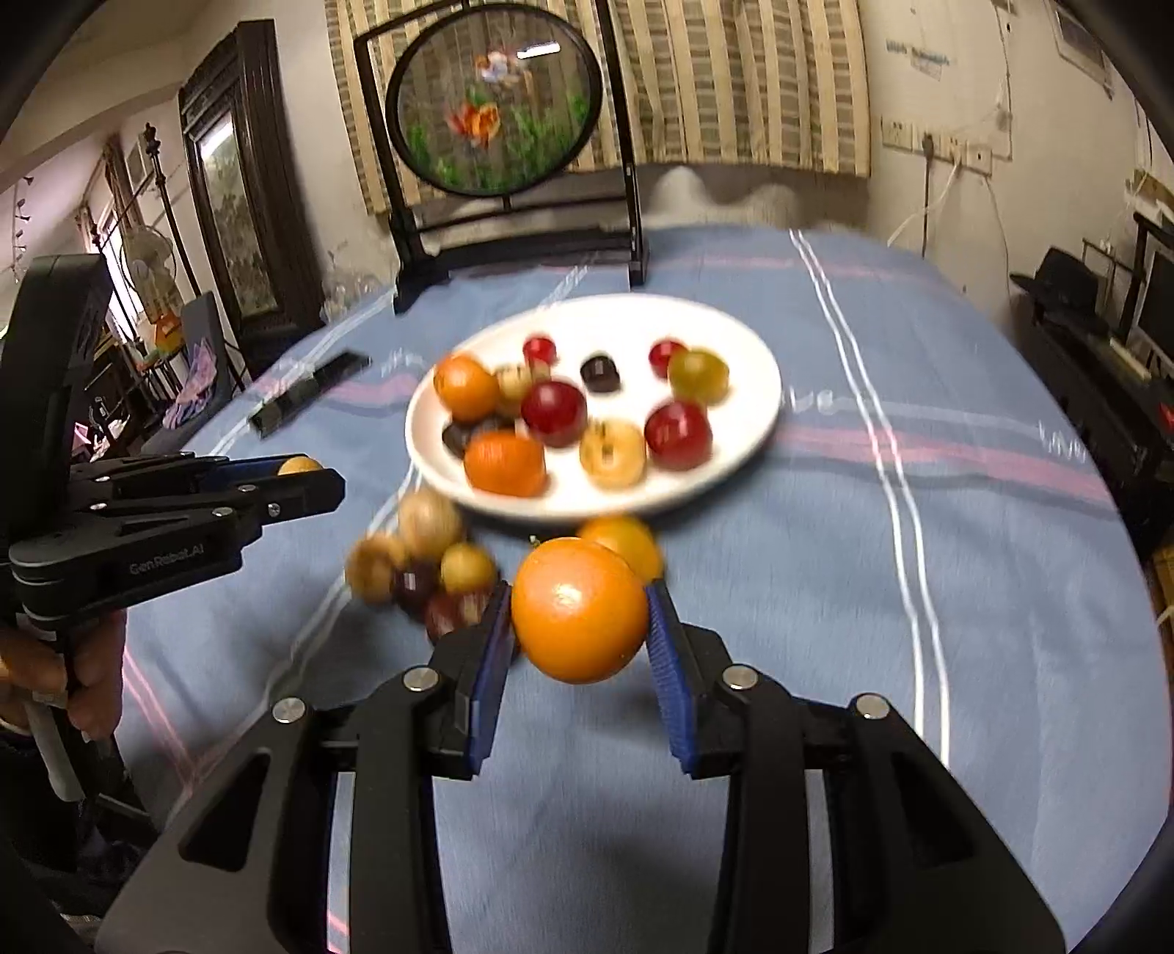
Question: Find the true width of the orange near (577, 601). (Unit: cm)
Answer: About 3.3 centimetres.

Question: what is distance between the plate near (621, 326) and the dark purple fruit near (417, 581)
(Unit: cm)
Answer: About 28.0 centimetres.

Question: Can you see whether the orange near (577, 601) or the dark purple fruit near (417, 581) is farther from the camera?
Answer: The dark purple fruit.

